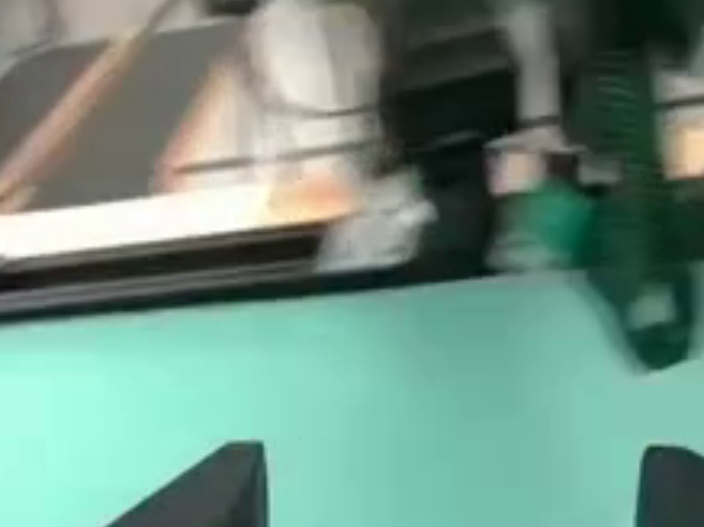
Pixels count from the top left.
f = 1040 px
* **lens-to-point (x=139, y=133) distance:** 121 in
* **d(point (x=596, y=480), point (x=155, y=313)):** 13 in
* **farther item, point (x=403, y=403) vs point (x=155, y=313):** point (x=155, y=313)
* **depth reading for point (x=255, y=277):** 26 in
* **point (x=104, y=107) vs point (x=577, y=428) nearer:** point (x=577, y=428)
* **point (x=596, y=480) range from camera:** 19 in
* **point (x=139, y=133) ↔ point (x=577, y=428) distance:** 107 in
